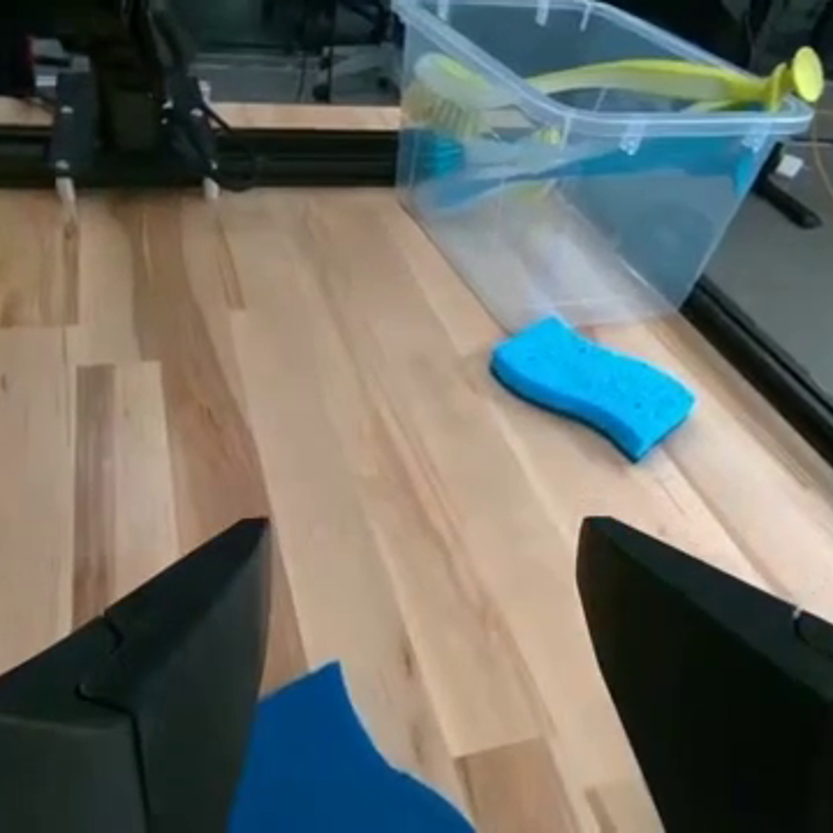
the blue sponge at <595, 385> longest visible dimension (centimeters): 10.5
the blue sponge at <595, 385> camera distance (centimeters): 42.9
